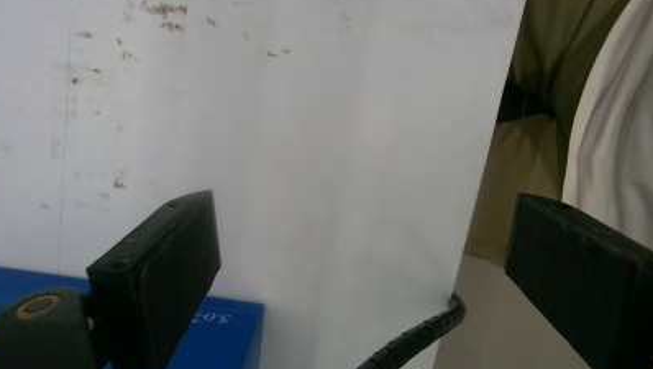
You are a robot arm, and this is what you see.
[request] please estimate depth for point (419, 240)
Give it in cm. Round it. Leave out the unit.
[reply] 26
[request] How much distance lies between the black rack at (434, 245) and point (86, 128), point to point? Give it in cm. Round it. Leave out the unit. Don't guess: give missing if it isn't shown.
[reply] missing
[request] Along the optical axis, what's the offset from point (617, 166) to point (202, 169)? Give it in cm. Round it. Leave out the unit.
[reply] -6
